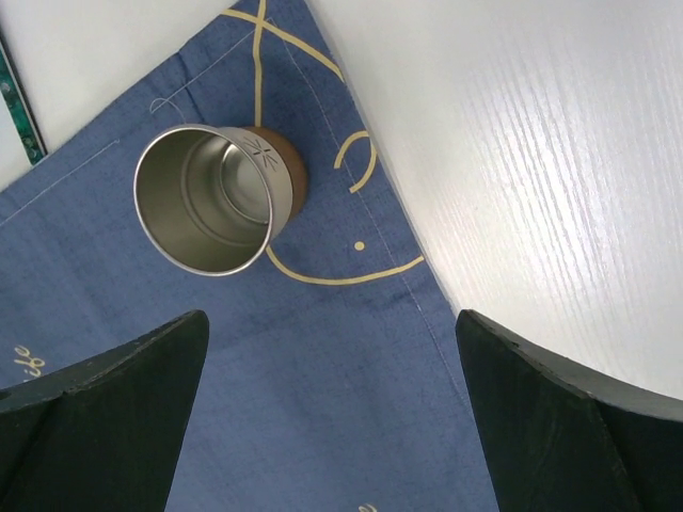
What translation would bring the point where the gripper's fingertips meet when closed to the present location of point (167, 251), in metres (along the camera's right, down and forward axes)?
(-0.090, -0.025, 0.075)

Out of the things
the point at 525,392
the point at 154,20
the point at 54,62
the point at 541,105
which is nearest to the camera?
the point at 525,392

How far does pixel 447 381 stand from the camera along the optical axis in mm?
304

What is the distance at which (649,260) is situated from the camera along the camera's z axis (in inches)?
9.88

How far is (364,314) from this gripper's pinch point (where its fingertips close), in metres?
0.15

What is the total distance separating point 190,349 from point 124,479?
0.04 metres

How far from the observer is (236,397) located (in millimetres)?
351

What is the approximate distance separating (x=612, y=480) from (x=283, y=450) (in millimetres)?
336

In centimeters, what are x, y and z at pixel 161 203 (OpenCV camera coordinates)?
(-10.0, -3.1, 23.2)

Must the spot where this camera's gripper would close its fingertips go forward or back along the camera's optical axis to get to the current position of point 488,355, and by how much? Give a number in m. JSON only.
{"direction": "back", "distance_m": 0.029}

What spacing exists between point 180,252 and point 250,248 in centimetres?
3.9

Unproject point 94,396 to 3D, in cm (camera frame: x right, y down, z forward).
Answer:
(-4.7, 2.6, 7.9)

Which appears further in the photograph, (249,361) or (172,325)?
(249,361)

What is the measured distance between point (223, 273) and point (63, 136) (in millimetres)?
191

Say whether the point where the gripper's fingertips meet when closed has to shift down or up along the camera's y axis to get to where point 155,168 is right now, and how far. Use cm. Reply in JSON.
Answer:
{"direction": "up", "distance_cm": 6.8}

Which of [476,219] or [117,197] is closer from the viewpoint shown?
[476,219]

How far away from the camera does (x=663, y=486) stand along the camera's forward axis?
59 millimetres

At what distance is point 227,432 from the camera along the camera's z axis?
0.37m

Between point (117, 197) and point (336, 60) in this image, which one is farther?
point (117, 197)

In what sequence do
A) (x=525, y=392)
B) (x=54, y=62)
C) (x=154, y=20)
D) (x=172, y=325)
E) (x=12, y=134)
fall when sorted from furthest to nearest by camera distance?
(x=12, y=134) > (x=54, y=62) > (x=154, y=20) > (x=172, y=325) > (x=525, y=392)

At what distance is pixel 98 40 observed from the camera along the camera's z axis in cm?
27.3

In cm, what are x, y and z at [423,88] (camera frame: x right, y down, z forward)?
(4.8, -10.1, 24.4)

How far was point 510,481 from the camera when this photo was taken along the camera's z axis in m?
0.10

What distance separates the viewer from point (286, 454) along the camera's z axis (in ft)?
1.19

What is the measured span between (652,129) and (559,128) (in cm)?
4.8

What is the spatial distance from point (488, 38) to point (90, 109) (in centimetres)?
26.6

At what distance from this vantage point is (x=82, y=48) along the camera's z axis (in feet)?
0.91
